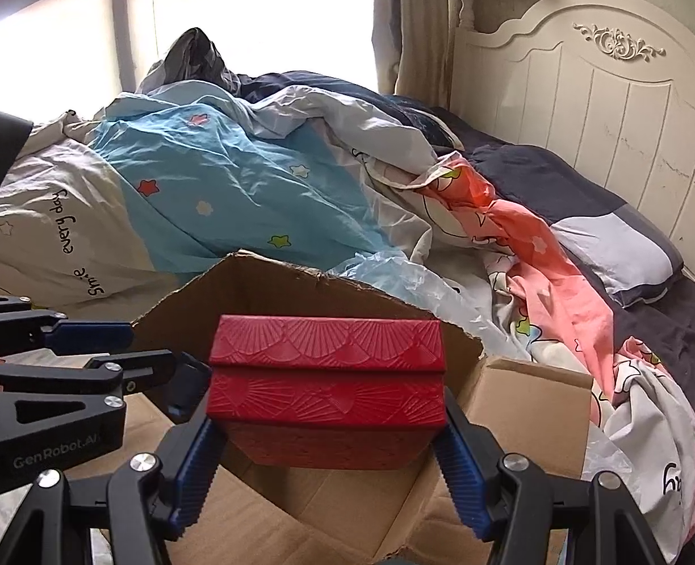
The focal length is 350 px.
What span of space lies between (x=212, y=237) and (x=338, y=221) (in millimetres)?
196

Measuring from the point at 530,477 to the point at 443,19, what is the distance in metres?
1.609

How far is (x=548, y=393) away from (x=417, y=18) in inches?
55.81

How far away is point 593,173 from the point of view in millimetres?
853

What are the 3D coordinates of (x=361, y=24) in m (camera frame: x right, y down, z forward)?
(0.070, -1.007, 1.084)

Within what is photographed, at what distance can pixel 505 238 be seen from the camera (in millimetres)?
554

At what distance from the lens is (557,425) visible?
0.547 feet

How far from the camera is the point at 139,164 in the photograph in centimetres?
44.3

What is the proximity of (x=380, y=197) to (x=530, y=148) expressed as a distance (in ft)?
2.104

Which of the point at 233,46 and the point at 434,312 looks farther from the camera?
the point at 233,46

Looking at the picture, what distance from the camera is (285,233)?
53.1 cm

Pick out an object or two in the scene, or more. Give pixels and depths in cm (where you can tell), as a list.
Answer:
- cardboard box (281, 301): 33.6 cm
- white headboard (628, 125)
- crinkled clear plastic bag (395, 273)

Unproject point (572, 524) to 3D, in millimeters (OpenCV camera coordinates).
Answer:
(56, 57, 56)

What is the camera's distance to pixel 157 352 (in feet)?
0.486

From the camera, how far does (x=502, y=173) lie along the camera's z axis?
79.3 cm

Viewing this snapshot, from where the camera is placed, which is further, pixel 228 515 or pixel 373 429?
pixel 228 515

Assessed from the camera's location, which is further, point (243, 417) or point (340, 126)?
point (340, 126)

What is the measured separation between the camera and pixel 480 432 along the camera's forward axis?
0.275ft
